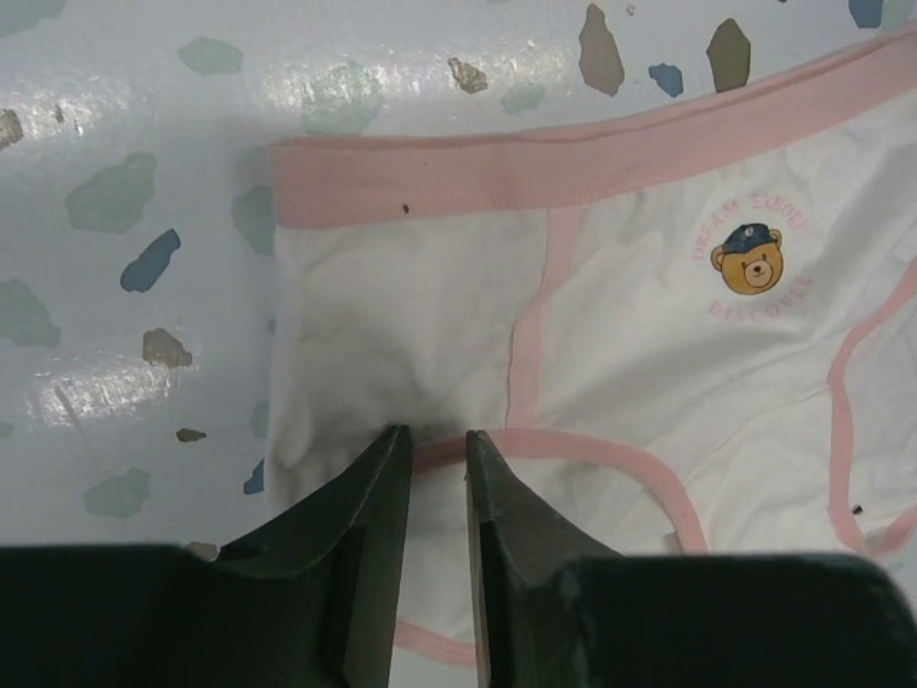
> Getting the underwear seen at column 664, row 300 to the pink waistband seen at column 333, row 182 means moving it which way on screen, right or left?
left
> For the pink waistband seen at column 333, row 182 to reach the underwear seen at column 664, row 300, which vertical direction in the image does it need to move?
down
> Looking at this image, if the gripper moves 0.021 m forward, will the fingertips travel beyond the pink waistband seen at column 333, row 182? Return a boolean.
false
